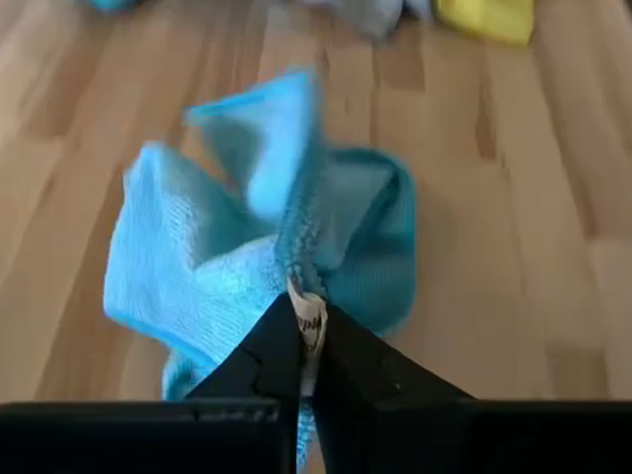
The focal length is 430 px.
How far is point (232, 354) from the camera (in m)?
0.071
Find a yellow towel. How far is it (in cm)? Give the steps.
Location: (494, 19)
Edge pixels: (448, 23), (533, 23)
Size in the image = 533 - 448 = 85 px
Physical size: about 6.9 cm
Distance from the camera = focal length * physical size / size in the image = 430 * 6.9 / 85 = 34.9 cm
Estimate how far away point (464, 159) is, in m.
0.295
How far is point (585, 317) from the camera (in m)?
0.238
